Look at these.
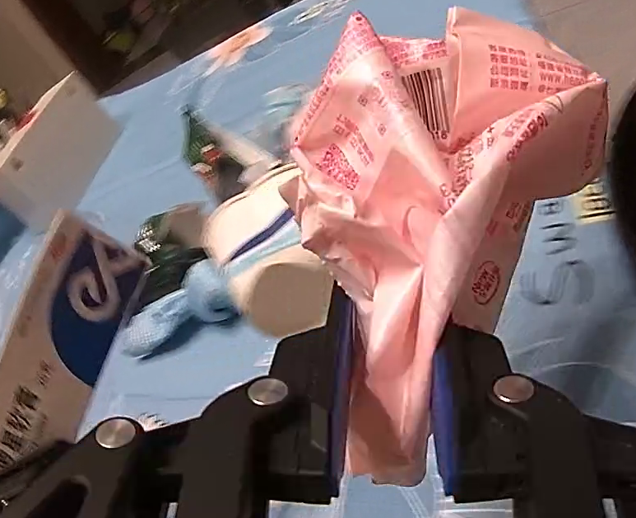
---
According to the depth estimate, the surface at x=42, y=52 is 2583 mm from the camera.
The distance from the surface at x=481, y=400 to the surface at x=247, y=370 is 230 mm.
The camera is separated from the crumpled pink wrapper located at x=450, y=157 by 104 mm.
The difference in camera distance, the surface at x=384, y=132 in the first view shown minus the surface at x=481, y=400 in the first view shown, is 24 mm.
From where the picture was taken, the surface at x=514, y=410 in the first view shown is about 75 mm away.
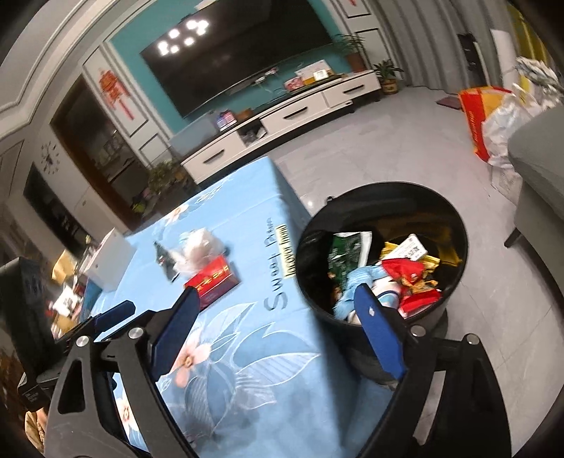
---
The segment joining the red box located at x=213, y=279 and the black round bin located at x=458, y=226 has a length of 340 mm.
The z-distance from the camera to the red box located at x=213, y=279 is 308 mm.
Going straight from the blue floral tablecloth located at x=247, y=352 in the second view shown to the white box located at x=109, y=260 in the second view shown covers 608 mm.
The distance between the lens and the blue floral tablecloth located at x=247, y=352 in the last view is 221 mm.
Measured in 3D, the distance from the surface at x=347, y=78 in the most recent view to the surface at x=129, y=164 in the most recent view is 3639 mm.
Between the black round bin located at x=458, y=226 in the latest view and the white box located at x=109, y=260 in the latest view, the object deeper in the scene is the white box.
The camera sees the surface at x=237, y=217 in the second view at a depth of 447 mm.
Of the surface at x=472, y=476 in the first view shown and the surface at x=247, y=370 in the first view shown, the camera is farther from the surface at x=247, y=370 in the first view shown.
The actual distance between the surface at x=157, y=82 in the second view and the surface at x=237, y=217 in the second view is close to 2091 mm.
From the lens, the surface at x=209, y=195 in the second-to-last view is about 438 mm away.
